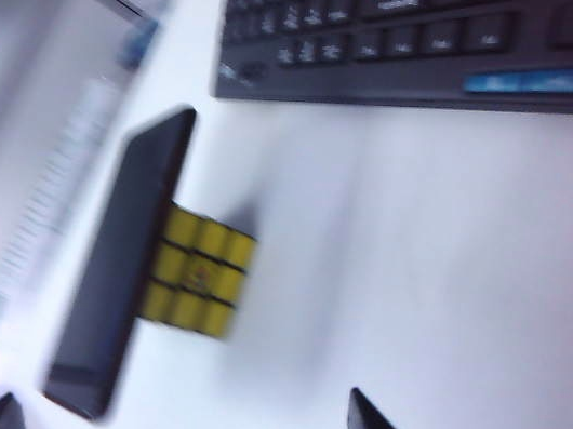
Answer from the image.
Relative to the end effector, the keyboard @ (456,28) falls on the right.
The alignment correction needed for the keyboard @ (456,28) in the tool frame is 9.1 cm right and 4.1 cm up.
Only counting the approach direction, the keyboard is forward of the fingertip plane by 13.6 cm.
